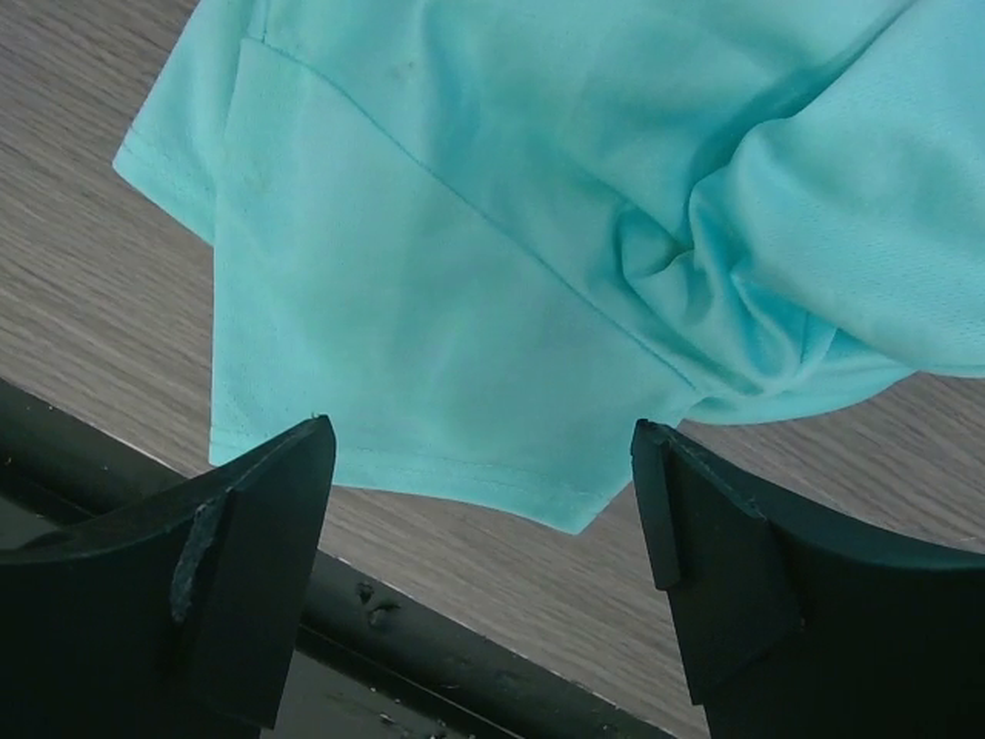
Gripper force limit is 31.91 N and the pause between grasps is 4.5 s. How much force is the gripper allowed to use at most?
The gripper's force limit is 31.91 N.
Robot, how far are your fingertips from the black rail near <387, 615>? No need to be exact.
5in
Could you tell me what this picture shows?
A turquoise garment, partly crumpled, lies on a grey-brown wood-grain surface, with two dark gripper fingers reaching in from the bottom corners.
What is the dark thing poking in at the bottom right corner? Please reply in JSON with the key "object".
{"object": "gripper finger"}
